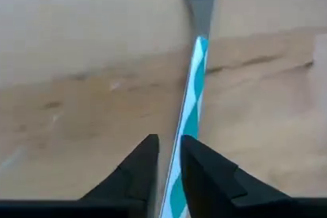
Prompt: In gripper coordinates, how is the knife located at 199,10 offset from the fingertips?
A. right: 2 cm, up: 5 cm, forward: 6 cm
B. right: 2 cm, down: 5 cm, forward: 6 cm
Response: A

